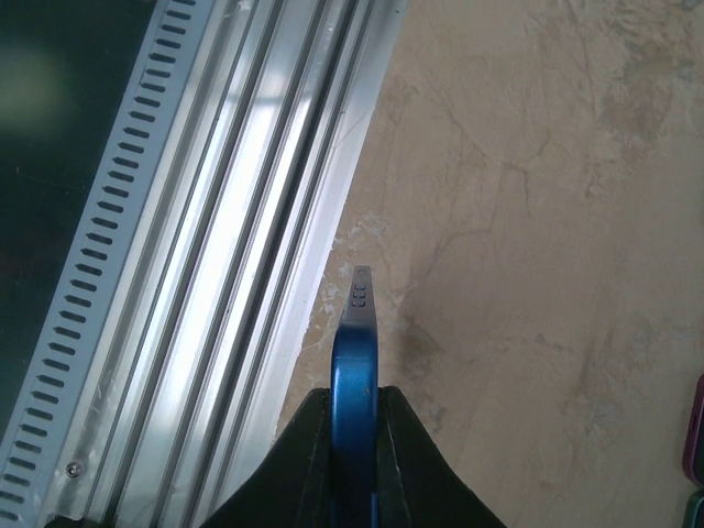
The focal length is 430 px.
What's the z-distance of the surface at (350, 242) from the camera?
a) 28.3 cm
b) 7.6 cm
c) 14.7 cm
a
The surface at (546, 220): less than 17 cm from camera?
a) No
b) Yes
a
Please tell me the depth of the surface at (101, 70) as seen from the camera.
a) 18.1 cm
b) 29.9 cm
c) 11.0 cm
b
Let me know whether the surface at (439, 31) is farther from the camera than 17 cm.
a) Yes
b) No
a
